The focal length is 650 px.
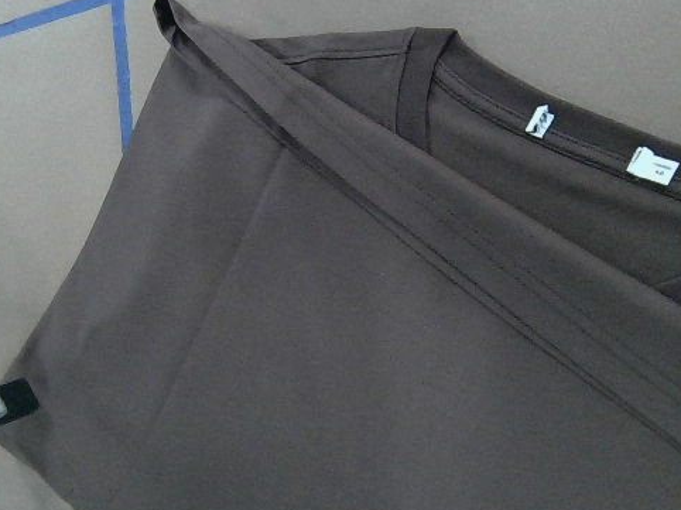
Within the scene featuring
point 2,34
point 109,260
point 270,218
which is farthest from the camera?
point 2,34

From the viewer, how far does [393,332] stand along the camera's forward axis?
346mm

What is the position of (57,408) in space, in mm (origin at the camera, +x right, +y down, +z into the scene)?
(-183, 99, 413)

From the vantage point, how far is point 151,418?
38.8 cm

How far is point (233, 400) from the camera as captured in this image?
0.37 m

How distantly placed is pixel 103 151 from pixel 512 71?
249mm

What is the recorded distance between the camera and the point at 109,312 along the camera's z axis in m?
0.40

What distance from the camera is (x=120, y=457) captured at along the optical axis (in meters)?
0.40

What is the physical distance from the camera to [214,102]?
381 millimetres

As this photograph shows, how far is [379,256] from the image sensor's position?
349 mm

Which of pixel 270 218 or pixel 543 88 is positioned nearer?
pixel 543 88

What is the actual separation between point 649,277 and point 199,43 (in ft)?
0.90

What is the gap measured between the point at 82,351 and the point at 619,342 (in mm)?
308

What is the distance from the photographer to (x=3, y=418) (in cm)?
36.5

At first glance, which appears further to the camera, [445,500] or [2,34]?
[2,34]

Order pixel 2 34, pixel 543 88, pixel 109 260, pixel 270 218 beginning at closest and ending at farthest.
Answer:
pixel 543 88 → pixel 270 218 → pixel 109 260 → pixel 2 34

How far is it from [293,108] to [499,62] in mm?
112

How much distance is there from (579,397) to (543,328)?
0.121ft

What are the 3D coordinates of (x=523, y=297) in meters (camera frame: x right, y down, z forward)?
(0.088, 0.020, 0.321)

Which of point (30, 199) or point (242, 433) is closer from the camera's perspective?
point (242, 433)

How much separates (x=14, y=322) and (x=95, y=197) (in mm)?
106

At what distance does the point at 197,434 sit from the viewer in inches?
14.93

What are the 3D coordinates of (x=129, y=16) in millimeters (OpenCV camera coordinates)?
(-133, -150, 402)
